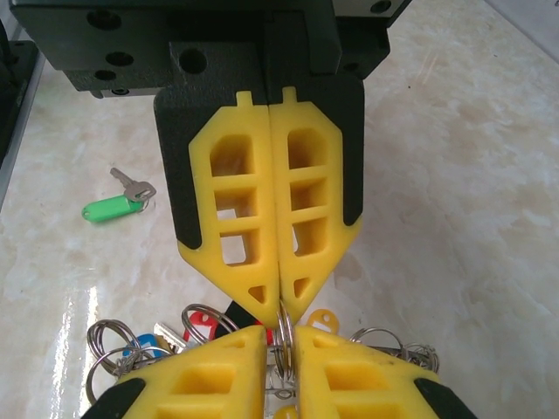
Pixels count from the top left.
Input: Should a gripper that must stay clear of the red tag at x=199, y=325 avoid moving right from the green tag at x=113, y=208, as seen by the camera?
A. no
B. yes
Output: B
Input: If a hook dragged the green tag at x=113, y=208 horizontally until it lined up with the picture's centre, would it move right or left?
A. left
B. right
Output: B
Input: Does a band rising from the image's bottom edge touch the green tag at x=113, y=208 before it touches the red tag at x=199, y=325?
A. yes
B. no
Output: B
